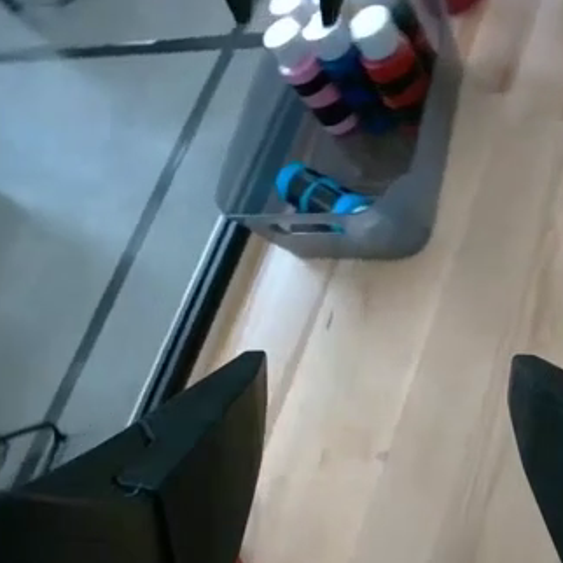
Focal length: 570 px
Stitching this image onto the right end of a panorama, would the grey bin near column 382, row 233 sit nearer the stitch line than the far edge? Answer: no
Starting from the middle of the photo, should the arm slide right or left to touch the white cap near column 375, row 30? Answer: right
